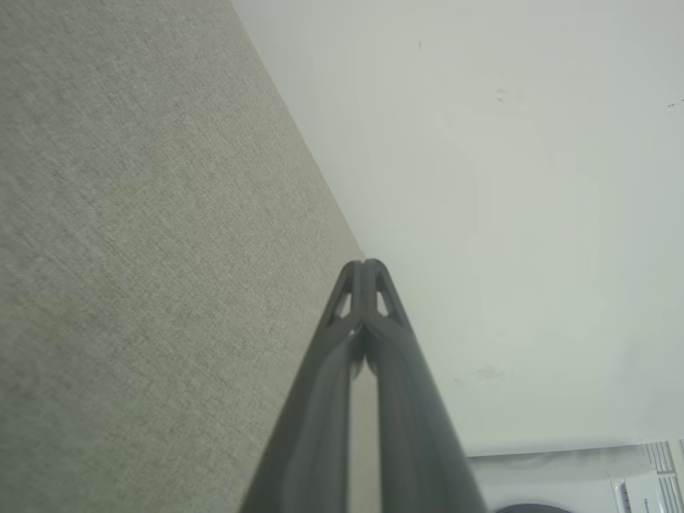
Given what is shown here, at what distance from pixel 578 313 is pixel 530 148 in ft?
1.441

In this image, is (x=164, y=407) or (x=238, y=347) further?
(x=238, y=347)

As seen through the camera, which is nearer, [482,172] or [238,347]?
[238,347]

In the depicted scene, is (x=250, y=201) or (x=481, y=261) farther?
(x=481, y=261)

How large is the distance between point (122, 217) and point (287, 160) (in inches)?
7.53

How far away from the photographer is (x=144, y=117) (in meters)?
0.208

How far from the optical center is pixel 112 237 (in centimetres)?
17.5

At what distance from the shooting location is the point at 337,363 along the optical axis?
0.233 ft

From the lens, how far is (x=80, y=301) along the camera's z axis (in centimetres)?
15.7

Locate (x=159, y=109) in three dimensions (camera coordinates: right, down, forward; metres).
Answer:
(-0.109, -0.089, 0.218)

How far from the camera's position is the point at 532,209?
0.619 m

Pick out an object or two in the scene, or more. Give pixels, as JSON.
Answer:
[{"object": "white appliance", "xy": [567, 484]}]

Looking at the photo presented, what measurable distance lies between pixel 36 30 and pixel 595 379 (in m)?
1.183

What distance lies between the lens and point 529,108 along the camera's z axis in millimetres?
516

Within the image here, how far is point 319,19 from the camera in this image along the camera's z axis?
1.626 feet

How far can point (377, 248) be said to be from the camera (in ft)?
2.380

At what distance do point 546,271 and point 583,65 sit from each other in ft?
1.304

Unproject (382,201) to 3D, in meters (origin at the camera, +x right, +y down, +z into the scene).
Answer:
(0.078, -0.105, 0.657)
